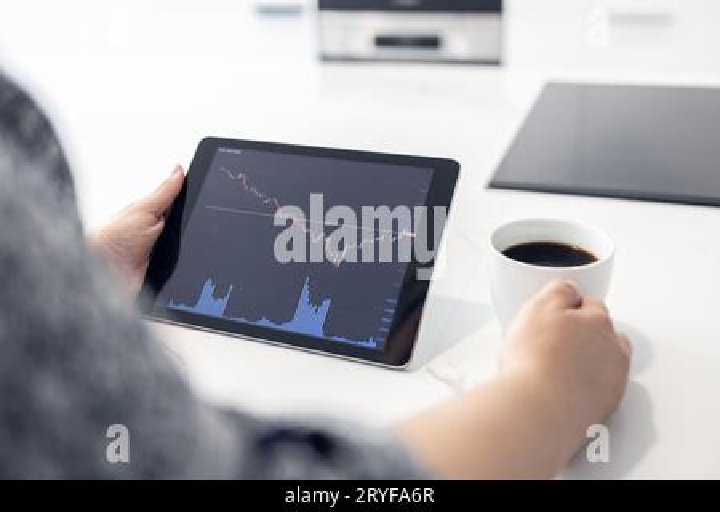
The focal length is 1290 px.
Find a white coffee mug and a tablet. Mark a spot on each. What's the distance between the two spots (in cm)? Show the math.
White coffee mug: at (536, 277), depth ≈ 92.4 cm
Tablet: at (303, 247), depth ≈ 99.2 cm
Difference in the image plane ≈ 17.2 cm
Depth difference = 99.2 − 92.4 = 6.8 cm
Distance = √(difference in the image plane² + depth difference²) = √(17.2² + 6.8²) = 18.5 cm
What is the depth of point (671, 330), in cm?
97.3
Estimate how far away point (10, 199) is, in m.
0.648
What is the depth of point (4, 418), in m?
0.649
